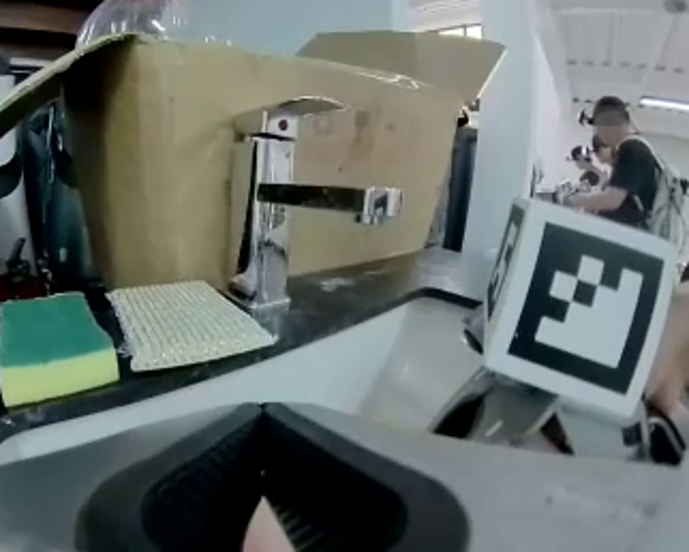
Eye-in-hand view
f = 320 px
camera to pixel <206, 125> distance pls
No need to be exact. 23 cm
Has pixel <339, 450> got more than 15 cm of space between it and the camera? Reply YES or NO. NO
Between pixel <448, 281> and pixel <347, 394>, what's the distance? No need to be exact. 22 cm
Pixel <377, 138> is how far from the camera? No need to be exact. 40 cm
